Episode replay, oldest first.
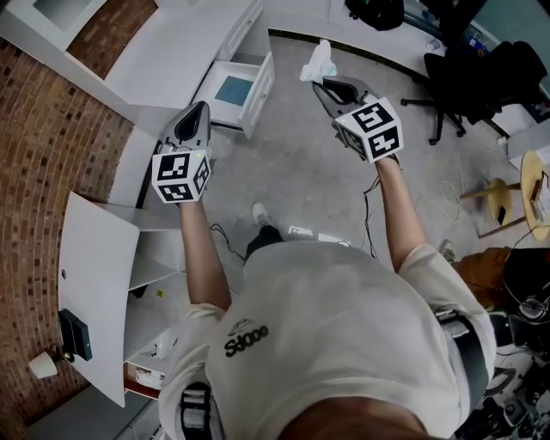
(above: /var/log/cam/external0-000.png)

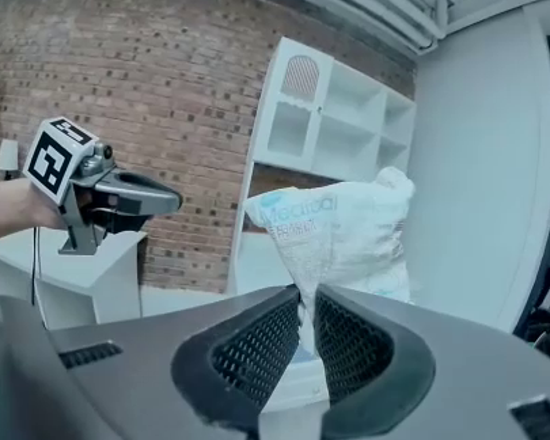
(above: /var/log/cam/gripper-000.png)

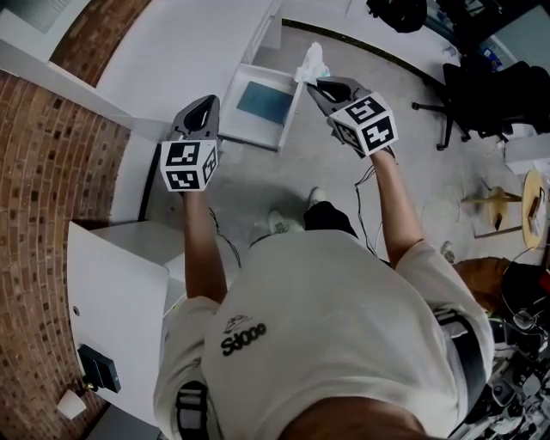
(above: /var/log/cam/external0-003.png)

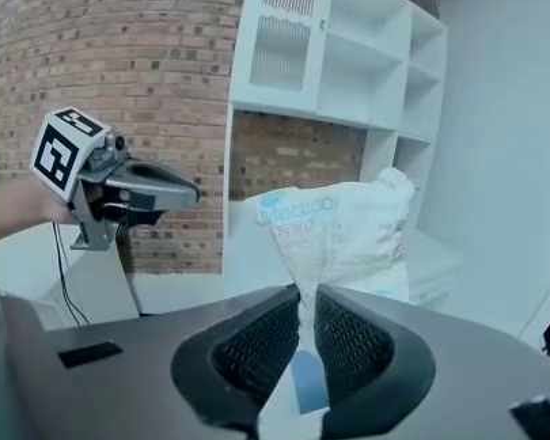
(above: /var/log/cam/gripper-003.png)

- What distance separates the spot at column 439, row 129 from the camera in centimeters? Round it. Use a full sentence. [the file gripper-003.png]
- As far as I can tell, the spot at column 439, row 129 is 97 cm from the camera.
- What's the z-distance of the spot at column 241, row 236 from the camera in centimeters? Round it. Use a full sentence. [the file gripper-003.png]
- The camera's distance to the spot at column 241, row 236 comes out to 85 cm.
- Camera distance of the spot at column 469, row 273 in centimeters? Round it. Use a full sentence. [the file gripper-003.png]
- The camera is separated from the spot at column 469, row 273 by 88 cm.
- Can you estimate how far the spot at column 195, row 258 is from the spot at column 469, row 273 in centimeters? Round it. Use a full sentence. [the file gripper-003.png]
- The spot at column 469, row 273 and the spot at column 195, row 258 are 159 cm apart.
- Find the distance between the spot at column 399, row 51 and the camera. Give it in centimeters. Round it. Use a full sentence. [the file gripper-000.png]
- The camera is separated from the spot at column 399, row 51 by 124 cm.
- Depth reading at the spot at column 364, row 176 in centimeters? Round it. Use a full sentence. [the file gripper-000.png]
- As far as I can tell, the spot at column 364, row 176 is 117 cm from the camera.
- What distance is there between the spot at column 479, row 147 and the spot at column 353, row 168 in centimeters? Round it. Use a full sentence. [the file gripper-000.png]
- The spot at column 479, row 147 and the spot at column 353, row 168 sit about 87 cm from each other.
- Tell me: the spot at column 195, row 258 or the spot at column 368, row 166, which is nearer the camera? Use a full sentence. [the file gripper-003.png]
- Of the spot at column 195, row 258 and the spot at column 368, row 166, the shallower in depth is the spot at column 368, row 166.
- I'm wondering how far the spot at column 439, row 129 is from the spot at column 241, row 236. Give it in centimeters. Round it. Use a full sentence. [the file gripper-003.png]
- A string stretched from the spot at column 241, row 236 to the spot at column 439, row 129 would measure 134 cm.
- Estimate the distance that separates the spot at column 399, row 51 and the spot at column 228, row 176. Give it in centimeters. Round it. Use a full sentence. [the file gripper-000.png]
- The distance separating the spot at column 399, row 51 and the spot at column 228, row 176 is roughly 185 cm.
